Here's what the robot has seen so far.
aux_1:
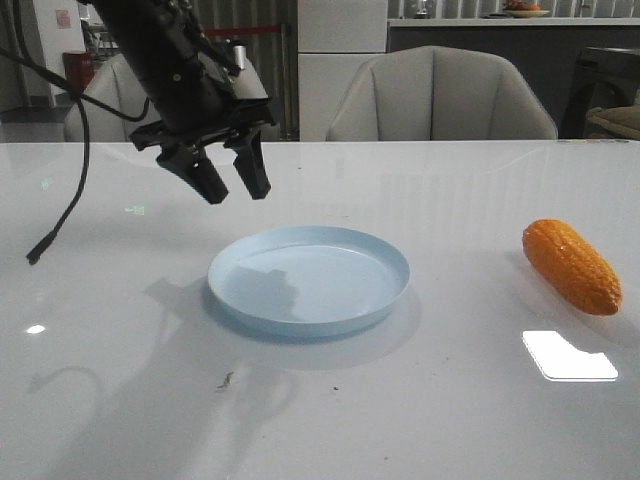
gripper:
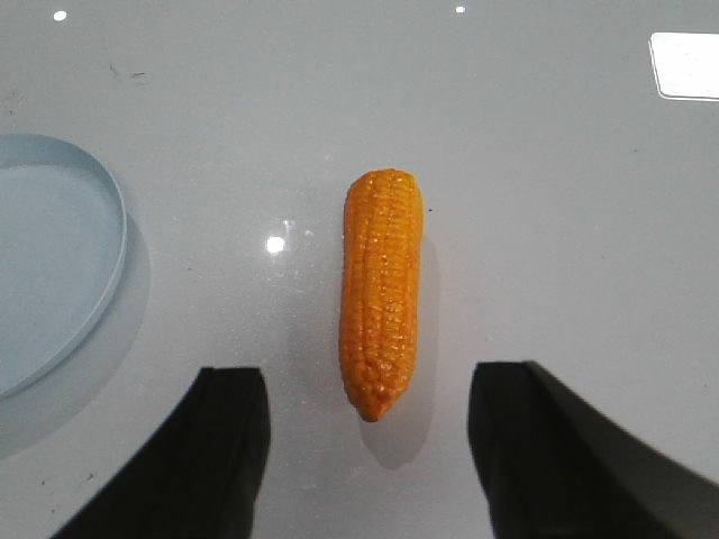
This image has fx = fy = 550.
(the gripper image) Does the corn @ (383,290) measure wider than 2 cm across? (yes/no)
Yes
